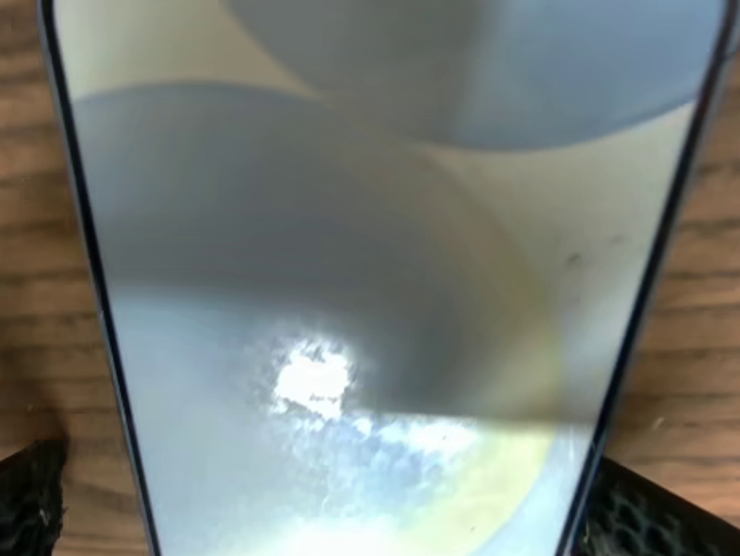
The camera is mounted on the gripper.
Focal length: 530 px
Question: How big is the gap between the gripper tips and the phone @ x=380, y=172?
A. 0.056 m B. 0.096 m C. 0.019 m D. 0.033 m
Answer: A

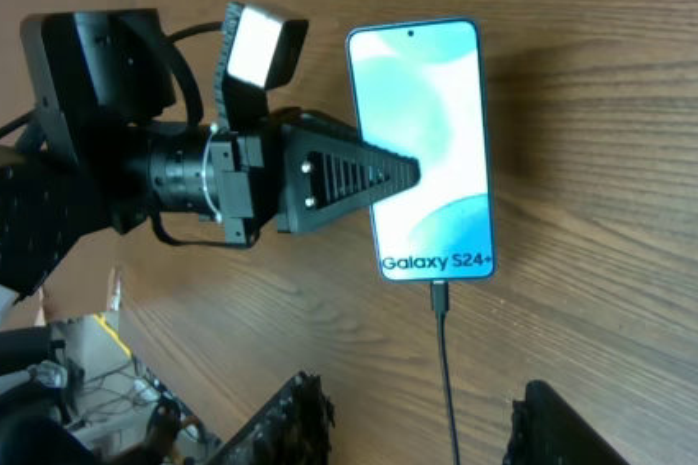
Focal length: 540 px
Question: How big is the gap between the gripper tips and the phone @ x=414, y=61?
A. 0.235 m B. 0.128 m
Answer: A

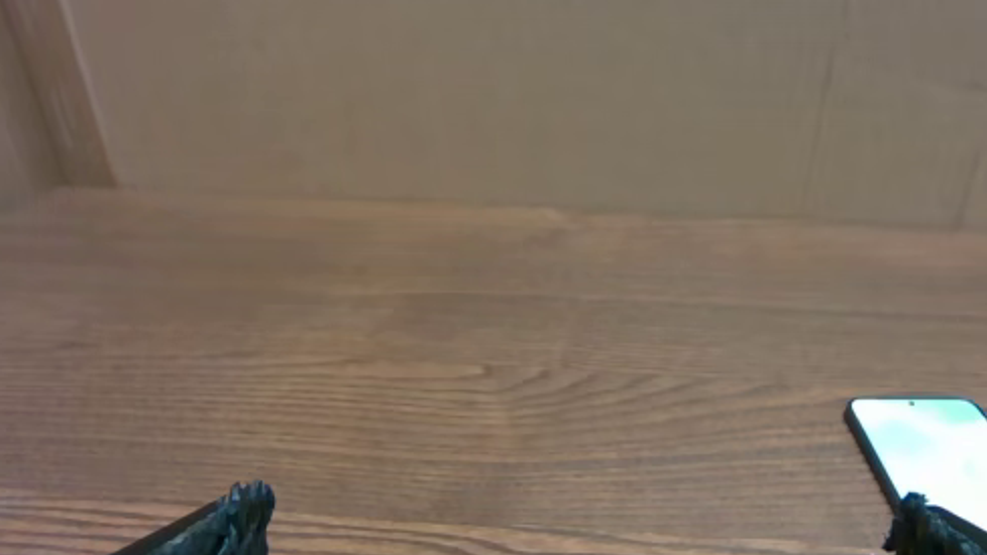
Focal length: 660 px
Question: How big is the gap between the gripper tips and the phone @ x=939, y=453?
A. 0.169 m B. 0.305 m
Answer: B

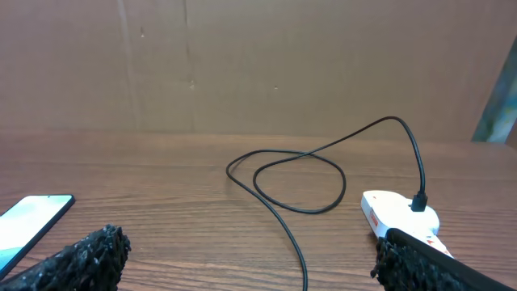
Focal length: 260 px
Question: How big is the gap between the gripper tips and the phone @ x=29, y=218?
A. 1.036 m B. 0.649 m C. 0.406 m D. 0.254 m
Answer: C

